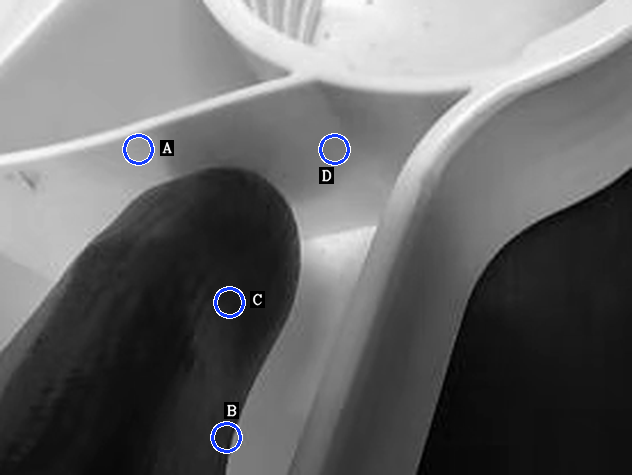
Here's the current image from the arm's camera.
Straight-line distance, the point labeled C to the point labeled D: 3.3cm.
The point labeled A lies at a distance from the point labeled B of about 3.9cm.
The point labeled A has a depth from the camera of 10.5cm.
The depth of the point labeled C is 7.9cm.
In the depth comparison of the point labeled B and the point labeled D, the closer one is the point labeled B.
